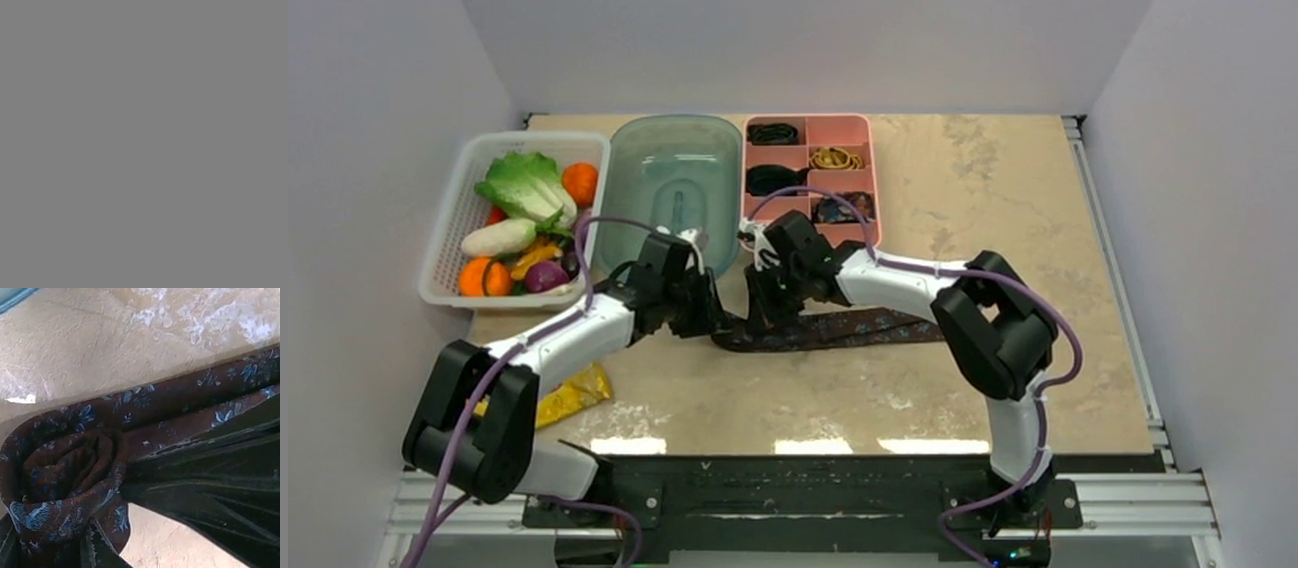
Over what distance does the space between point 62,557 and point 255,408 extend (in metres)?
0.07

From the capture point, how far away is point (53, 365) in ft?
0.56

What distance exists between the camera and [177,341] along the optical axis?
204 mm

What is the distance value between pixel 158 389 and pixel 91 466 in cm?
6.8

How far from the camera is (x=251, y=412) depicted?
0.14m

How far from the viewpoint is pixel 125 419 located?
189 millimetres

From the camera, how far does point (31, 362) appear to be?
0.546 feet

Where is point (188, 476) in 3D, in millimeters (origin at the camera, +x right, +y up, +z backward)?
(15, -16, -145)

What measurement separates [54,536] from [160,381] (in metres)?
0.11

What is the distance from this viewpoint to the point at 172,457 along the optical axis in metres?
0.15

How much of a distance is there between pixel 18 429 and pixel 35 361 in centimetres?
3.1

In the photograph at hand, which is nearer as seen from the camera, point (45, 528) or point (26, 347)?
point (45, 528)

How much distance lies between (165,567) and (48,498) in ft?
0.44

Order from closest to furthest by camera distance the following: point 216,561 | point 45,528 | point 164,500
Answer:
point 45,528, point 164,500, point 216,561

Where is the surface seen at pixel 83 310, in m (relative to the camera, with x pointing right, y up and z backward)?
(-0.023, 0.046, -0.173)

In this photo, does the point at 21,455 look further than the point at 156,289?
No

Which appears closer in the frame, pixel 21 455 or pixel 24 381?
pixel 21 455

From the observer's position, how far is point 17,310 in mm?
158

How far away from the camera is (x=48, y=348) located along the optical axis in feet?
0.56

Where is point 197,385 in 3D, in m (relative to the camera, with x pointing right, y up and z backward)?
(0.026, 0.019, -0.209)

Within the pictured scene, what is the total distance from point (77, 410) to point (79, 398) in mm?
14

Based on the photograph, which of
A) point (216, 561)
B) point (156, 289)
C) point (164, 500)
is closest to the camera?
point (164, 500)

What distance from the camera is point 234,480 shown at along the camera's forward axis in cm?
13.1
